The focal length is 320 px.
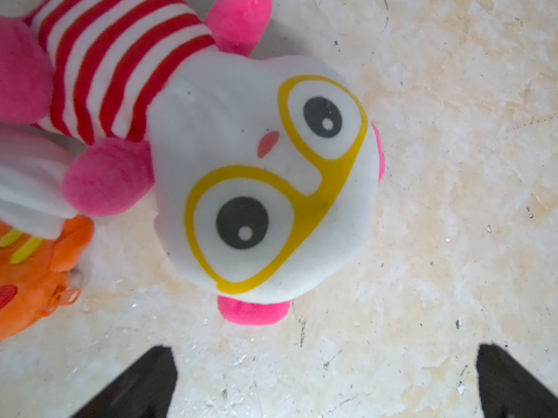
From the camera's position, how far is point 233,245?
14.0cm

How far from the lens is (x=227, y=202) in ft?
0.446

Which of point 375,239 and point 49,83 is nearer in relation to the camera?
point 49,83

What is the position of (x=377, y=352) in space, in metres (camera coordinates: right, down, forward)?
(0.072, 0.096, 0.229)

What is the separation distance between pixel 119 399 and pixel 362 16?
0.260m

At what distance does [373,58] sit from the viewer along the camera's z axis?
23.7cm

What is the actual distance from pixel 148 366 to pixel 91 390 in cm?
13.2

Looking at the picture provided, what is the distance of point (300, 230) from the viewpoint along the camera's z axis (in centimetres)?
13.8

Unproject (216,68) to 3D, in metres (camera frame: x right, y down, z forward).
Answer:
(-0.026, -0.057, 0.140)

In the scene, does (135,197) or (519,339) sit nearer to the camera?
(135,197)

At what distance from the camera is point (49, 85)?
145 mm

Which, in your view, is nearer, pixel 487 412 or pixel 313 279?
pixel 487 412

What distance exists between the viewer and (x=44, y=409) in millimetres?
192

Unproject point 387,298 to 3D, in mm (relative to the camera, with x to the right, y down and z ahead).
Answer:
(81, 61, 232)

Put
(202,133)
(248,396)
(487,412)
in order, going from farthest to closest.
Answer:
(248,396)
(202,133)
(487,412)

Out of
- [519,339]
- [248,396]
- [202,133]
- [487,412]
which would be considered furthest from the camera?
[519,339]

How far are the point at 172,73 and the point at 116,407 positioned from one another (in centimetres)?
11.2

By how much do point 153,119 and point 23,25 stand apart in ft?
0.203

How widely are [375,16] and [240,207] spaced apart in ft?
0.657

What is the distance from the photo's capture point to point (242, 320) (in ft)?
0.586

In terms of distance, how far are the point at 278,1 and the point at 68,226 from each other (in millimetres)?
183

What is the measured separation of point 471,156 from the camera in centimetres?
25.3

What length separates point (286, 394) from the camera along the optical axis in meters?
0.216
